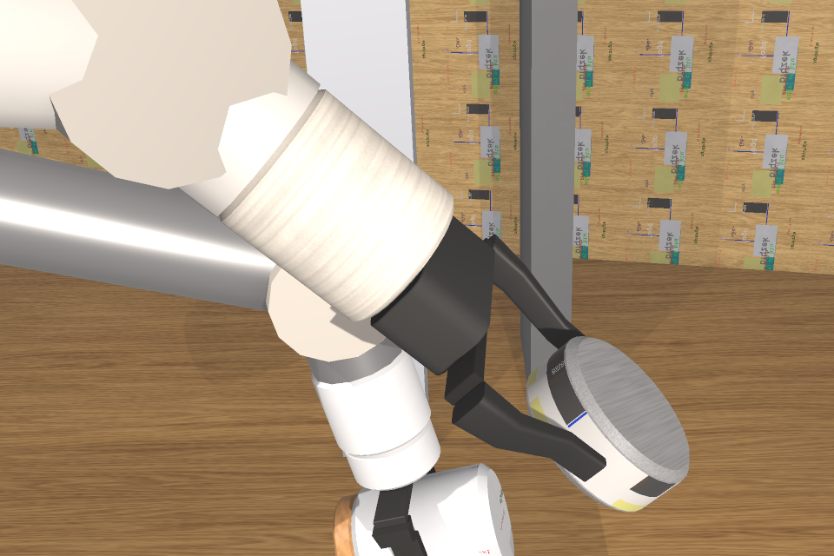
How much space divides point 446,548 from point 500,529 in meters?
0.048

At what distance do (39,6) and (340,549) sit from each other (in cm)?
50.5

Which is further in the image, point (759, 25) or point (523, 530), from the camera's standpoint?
point (759, 25)

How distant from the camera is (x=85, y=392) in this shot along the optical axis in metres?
2.644

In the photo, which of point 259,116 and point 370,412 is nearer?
point 259,116

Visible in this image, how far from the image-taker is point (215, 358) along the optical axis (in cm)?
278.2

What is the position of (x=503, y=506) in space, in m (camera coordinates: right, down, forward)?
(0.068, 0.179, 0.773)

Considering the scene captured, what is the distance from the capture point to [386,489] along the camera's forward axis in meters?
0.710

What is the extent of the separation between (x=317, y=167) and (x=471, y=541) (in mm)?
398

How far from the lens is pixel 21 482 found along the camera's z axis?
7.489ft

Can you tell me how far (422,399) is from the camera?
2.326 feet

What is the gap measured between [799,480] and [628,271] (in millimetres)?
1138

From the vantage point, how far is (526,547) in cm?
199.7

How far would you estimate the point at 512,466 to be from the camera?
2.249 meters

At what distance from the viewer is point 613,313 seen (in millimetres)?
2919

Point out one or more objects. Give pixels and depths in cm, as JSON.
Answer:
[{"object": "can", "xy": [612, 421], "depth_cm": 44.6}]

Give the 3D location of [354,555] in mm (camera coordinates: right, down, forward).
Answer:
(-47, 207, 736)

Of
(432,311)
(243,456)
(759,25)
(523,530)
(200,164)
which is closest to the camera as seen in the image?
(200,164)
